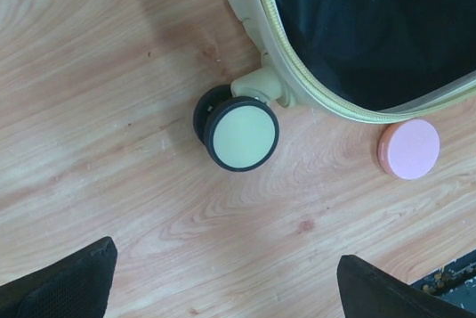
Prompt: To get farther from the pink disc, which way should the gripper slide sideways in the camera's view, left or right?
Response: left

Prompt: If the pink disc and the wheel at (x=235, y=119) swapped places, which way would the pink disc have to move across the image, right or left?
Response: left

